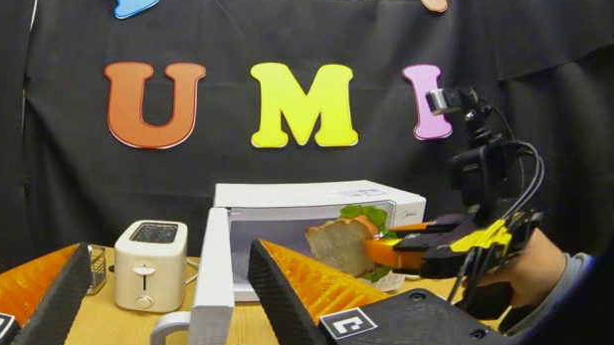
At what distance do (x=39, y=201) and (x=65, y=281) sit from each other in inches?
36.42

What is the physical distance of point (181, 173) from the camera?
33.89 inches

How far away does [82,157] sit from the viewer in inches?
29.11

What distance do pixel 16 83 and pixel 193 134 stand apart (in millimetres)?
574

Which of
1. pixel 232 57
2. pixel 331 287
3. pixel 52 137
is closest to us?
pixel 331 287

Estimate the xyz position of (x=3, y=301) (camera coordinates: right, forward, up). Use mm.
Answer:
(-90, 63, -60)

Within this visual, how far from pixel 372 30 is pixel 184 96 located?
70.4 centimetres

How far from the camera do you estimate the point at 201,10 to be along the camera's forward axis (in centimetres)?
85.7

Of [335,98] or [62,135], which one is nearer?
[62,135]

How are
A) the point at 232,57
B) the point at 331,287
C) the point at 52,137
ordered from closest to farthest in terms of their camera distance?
the point at 331,287, the point at 52,137, the point at 232,57

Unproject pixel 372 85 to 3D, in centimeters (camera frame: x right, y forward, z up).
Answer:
(23.5, 102.5, 31.0)

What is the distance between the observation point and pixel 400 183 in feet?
3.48

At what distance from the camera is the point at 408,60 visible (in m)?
1.06

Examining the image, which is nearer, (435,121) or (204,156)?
(204,156)

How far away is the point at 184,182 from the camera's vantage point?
2.839 ft

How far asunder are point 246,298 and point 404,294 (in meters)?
0.51

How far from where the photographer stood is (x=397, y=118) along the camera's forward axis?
104.6cm

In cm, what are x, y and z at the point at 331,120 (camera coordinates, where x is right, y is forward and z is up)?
(8.2, 99.7, 17.8)

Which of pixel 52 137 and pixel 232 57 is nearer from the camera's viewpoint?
pixel 52 137

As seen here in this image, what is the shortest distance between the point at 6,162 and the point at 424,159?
1.32 meters

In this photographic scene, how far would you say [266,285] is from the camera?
5.41 inches

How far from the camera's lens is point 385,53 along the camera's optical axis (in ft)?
3.38

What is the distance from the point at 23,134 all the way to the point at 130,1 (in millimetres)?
615
